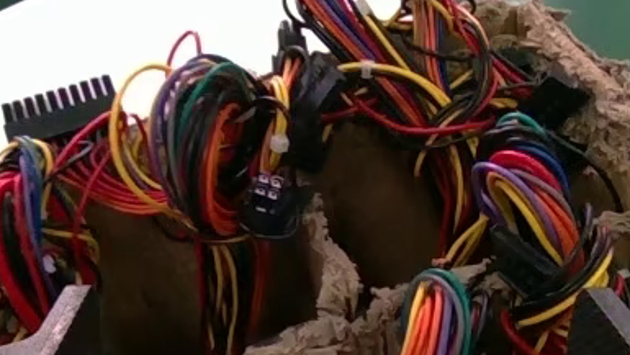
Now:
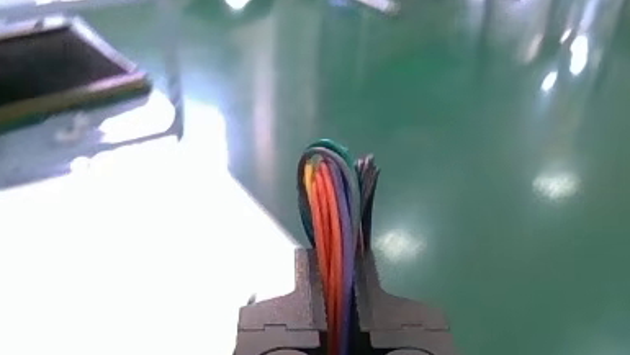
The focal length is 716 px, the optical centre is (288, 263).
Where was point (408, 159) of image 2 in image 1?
out of view
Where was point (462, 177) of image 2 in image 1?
out of view
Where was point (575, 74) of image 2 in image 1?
out of view
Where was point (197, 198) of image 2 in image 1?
out of view
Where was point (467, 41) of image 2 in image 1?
out of view
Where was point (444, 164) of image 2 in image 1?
out of view
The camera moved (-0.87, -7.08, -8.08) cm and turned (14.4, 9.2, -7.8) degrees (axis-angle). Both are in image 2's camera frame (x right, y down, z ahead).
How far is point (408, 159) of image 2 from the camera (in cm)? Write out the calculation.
In image 1: out of view, so can't triangulate
Estimated depth: about 245.5 cm
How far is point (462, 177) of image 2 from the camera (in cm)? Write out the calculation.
In image 1: out of view, so can't triangulate
Estimated depth: about 235.1 cm
